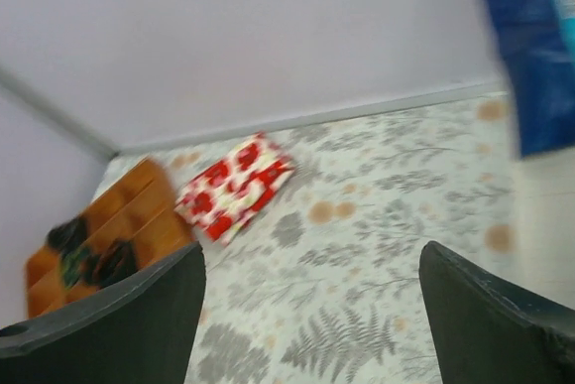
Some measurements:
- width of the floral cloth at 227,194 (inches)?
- It's about 7.4 inches across.
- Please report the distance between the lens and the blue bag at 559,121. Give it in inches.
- I'd say 6.9 inches.
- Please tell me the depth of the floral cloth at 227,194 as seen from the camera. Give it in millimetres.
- Somewhere near 739 millimetres.
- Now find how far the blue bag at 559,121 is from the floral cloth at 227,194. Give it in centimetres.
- It comes to 61.7 centimetres.
